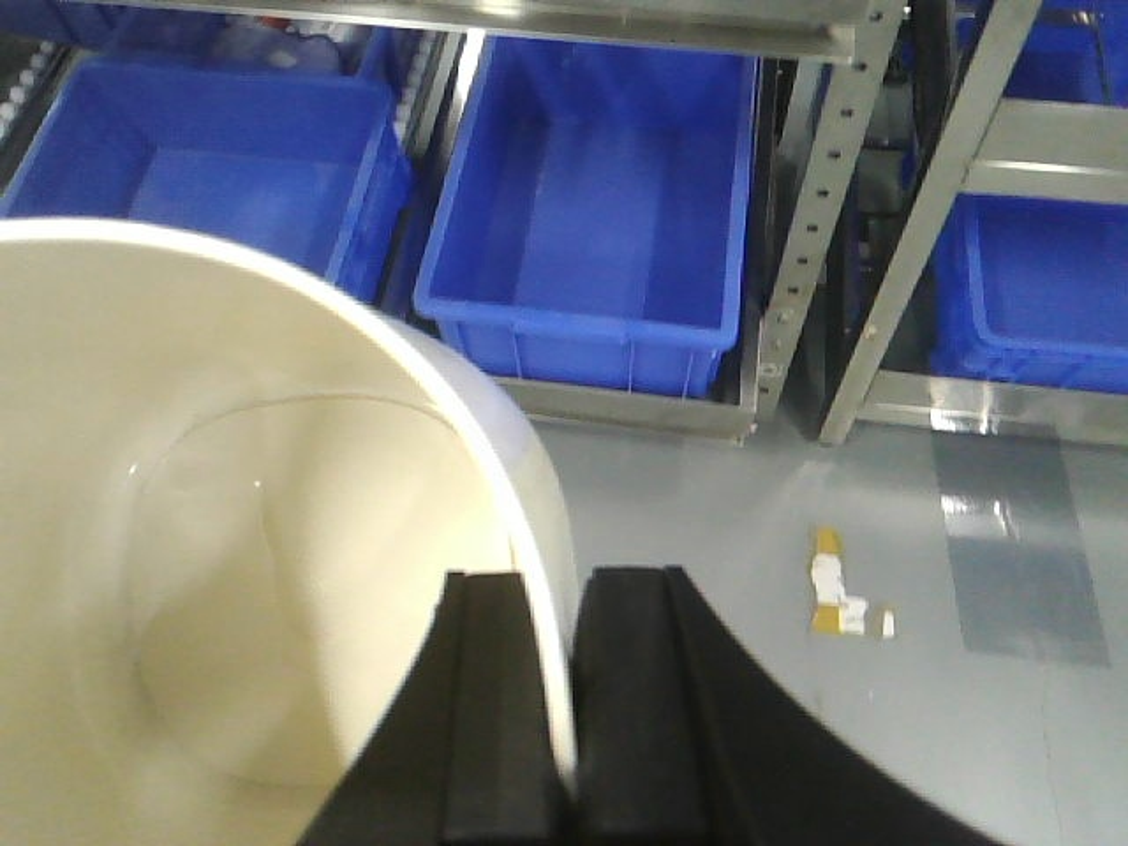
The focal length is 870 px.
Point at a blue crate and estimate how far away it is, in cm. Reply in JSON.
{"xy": [586, 254], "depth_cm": 121.5}
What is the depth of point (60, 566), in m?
0.16
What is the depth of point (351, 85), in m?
1.14
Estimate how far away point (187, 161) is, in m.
1.36
